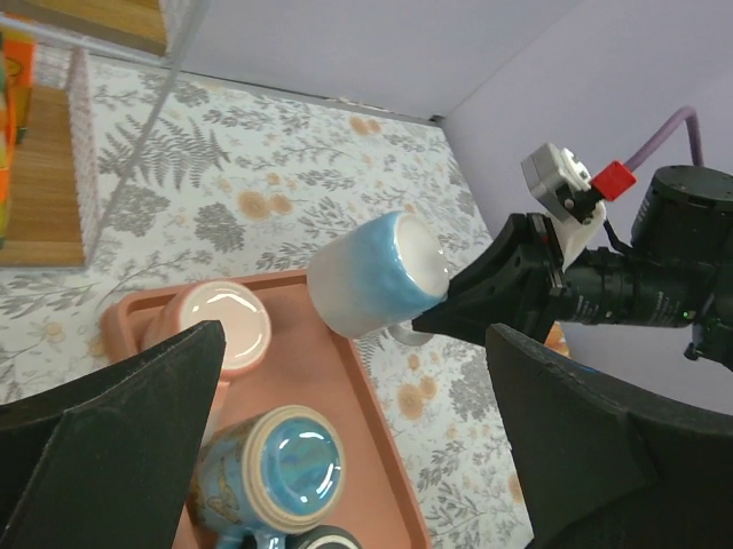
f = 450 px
Operator: distance from camera to the spot at [483, 17]? No need to be exact.
Robot: About 0.71 meters from the camera.
Operator: What depth would a depth sensor at the camera report for the spot at [186, 304]? No need to be exact.
Robot: Roughly 0.33 meters.
Operator: Between the spot at [495, 183] and the spot at [70, 501], what's the distance? No need to be exact.
Robot: About 0.91 meters, straight-line.
Operator: Could you estimate how far the spot at [70, 501] is from the camera? No need to be exact.
Robot: Around 0.07 meters.
Operator: Which has the larger depth value, the spot at [414, 190] or the spot at [558, 510]?
Robot: That's the spot at [414, 190].
Operator: Can you tell how far the spot at [173, 321] is from the camera? No need to be exact.
Robot: Approximately 0.32 meters.
Operator: Give me the direct distance from the spot at [558, 510] to the spot at [173, 321]. No need to be exact.
Robot: It comes to 0.29 meters.
